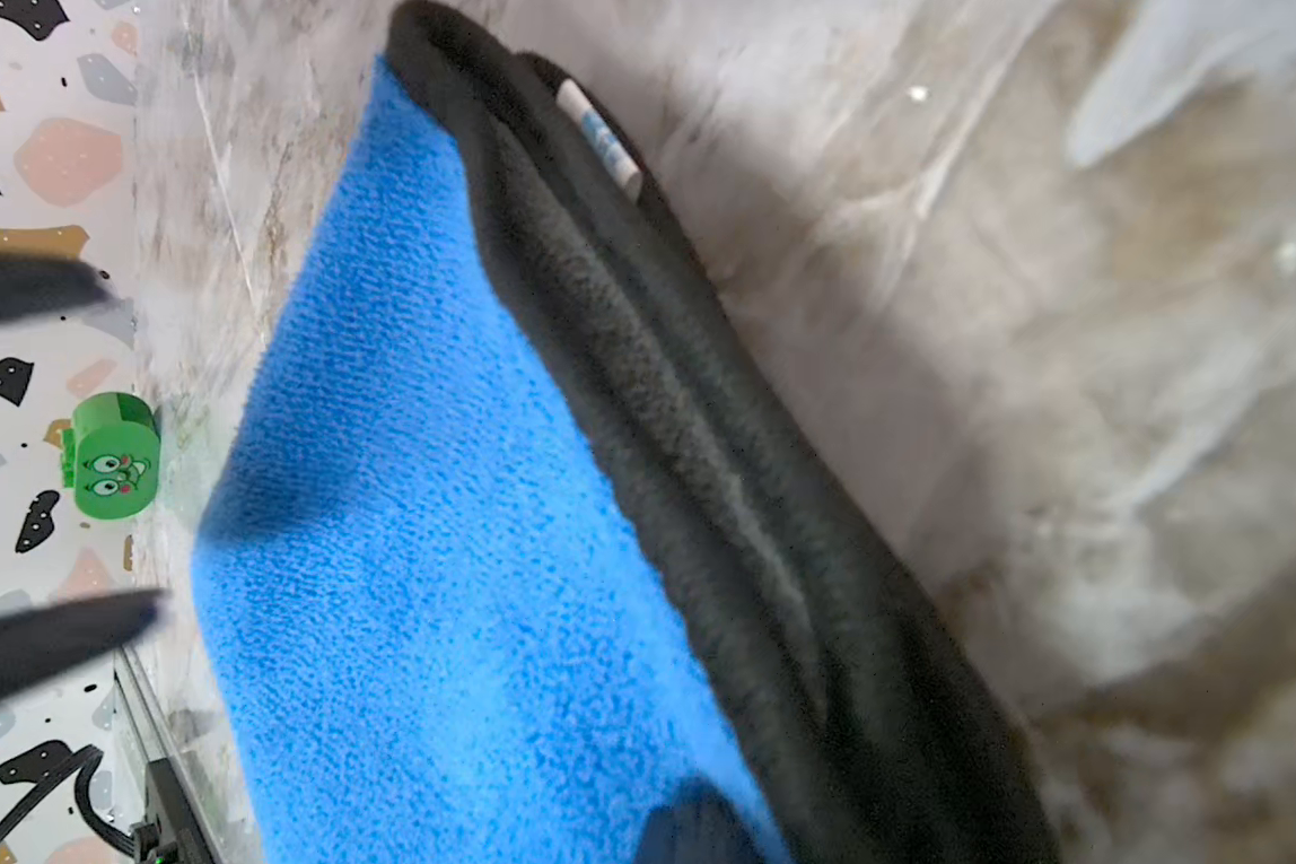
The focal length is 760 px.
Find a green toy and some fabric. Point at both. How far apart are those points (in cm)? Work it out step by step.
Green toy: pixel (111, 441), depth ≈ 42.3 cm
Fabric: pixel (464, 686), depth ≈ 12.2 cm
Offset across the image ≈ 29.2 cm
Depth offset = 42.3 - 12.2 = 30.1 cm
Straight-line distance = √(offset across the image² + depth offset²) = √(29.2² + 30.1²) = 41.9 cm
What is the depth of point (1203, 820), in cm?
6.7
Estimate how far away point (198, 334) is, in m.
0.363
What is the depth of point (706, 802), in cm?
8.8
